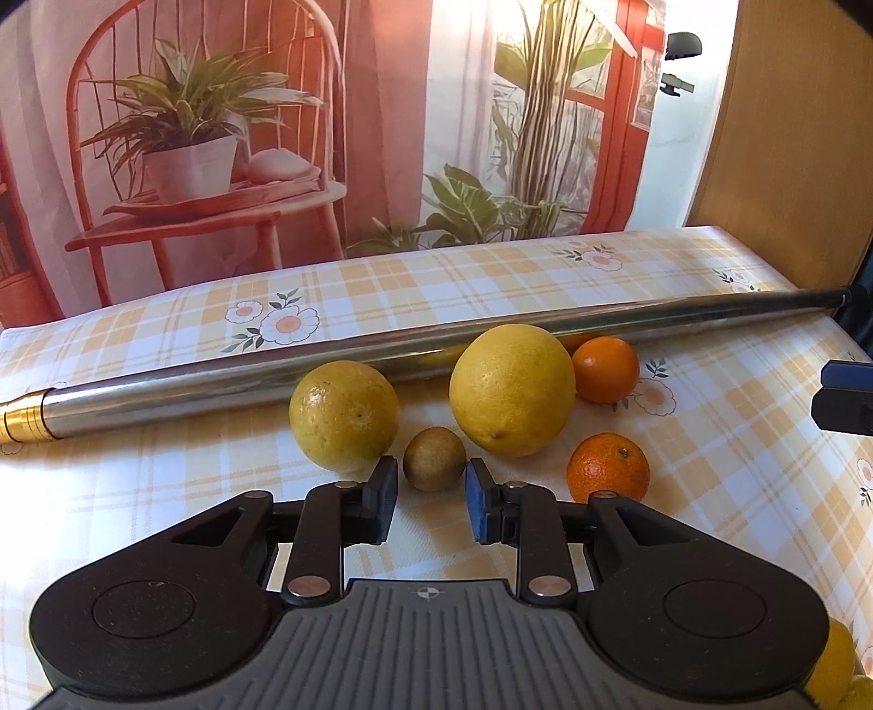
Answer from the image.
(1) If the image were flipped top to bottom before planning, on which side, left or right, would the tangerine @ 607,462 appear?
Solution: right
(2) Dragging a cursor across the photo from the left edge to the right edge, which would it pass first, the kiwi or the tangerine @ 607,462?
Solution: the kiwi
(3) The kiwi is bigger than the lemon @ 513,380 in real life: false or true?
Solution: false
